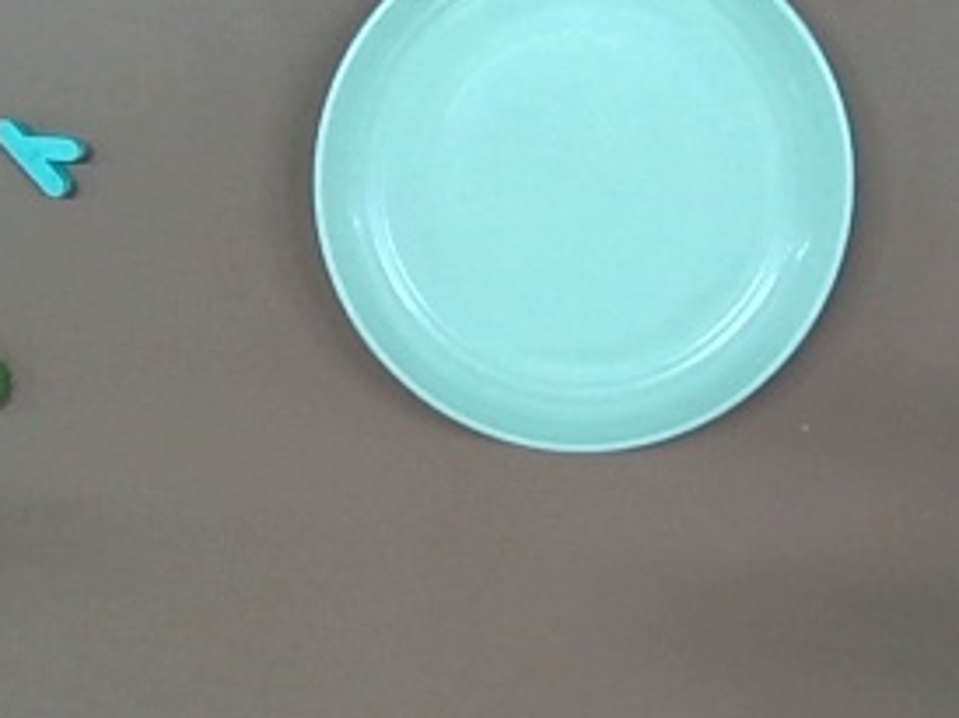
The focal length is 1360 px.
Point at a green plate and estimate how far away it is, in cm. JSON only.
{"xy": [582, 148], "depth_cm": 51.5}
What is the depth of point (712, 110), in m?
0.510
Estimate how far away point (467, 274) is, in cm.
52.6
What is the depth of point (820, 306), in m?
0.511
